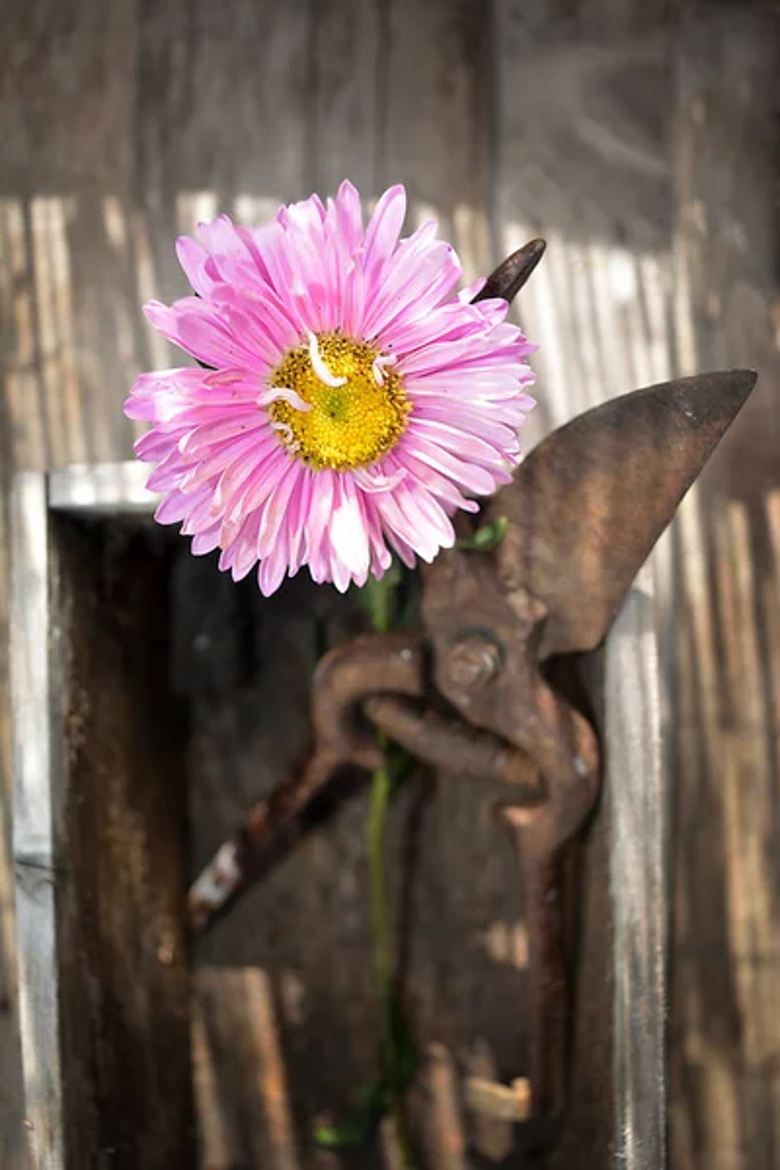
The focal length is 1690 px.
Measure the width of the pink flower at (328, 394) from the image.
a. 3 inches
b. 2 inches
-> a. 3 inches
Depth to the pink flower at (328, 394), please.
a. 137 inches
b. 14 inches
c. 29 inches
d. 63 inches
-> b. 14 inches
